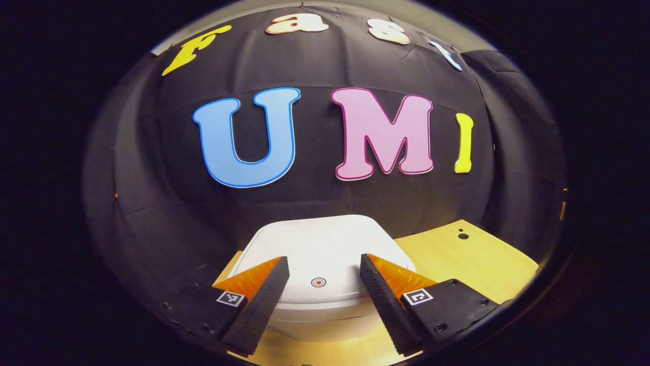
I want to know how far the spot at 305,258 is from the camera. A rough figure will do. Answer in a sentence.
In camera coordinates, the spot at 305,258 has a depth of 0.18 meters.
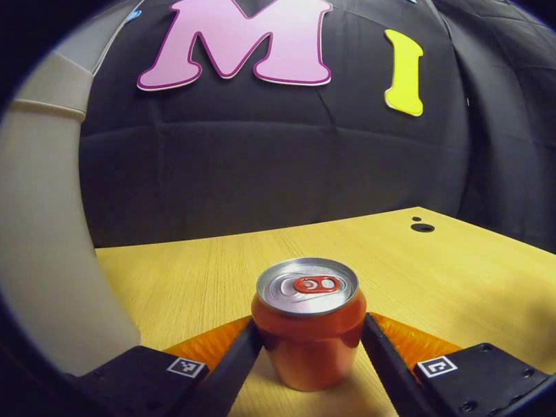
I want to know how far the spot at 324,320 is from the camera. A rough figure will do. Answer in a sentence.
In camera coordinates, the spot at 324,320 has a depth of 0.09 meters.
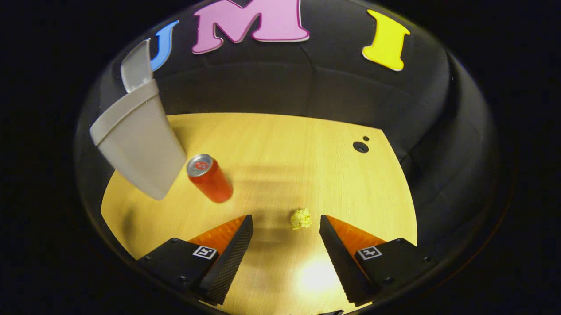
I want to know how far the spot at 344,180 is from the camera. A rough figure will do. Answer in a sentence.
In camera coordinates, the spot at 344,180 has a depth of 0.30 meters.
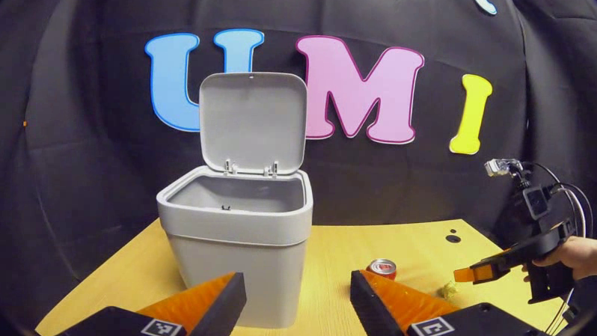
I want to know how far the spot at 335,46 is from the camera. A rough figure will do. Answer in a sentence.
In camera coordinates, the spot at 335,46 has a depth of 0.53 meters.
